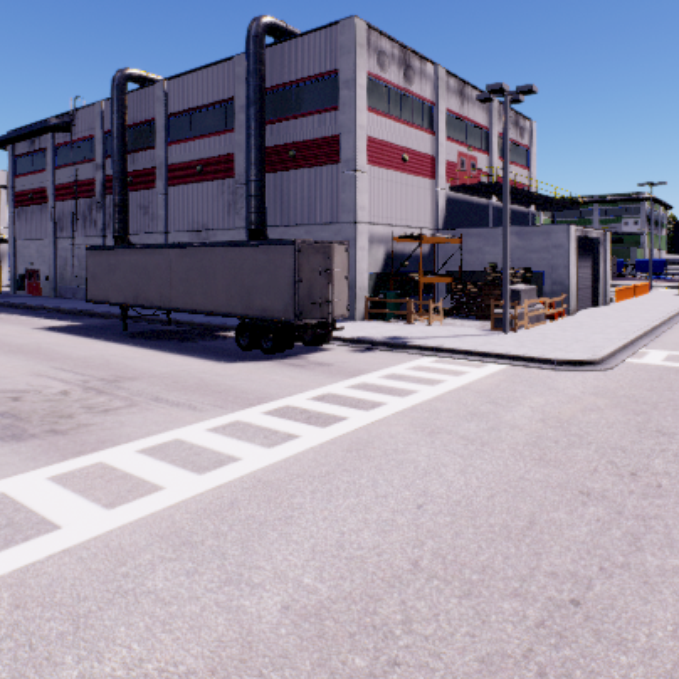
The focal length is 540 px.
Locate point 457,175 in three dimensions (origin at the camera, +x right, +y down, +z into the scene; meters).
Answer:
(7.81, -10.86, 33.66)

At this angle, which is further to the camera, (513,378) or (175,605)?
(513,378)

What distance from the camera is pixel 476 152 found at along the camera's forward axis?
116ft

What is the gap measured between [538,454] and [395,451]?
242cm

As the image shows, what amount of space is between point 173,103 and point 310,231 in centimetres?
1485

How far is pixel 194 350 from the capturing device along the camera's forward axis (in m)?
20.6

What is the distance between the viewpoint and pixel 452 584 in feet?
18.9

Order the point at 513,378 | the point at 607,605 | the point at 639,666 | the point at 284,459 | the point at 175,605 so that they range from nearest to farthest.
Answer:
the point at 639,666
the point at 607,605
the point at 175,605
the point at 284,459
the point at 513,378

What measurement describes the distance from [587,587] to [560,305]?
79.9ft

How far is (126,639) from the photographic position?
17.3ft

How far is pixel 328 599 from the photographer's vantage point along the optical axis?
18.6 ft

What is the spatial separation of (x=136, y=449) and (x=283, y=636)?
5.84m

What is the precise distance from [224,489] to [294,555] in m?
2.17

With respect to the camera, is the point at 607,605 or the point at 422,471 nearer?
the point at 607,605

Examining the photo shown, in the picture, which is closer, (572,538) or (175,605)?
(175,605)

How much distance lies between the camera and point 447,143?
32.4 m

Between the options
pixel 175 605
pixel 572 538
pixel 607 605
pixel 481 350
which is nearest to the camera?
pixel 607 605

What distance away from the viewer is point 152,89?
118 ft

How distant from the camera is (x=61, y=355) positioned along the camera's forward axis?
65.8ft

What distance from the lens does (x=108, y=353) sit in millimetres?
20216

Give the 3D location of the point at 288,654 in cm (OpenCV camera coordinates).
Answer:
(-40, 259, 495)

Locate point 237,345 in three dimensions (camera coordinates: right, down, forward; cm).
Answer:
(-367, 7, 2050)

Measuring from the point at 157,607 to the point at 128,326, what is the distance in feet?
79.7
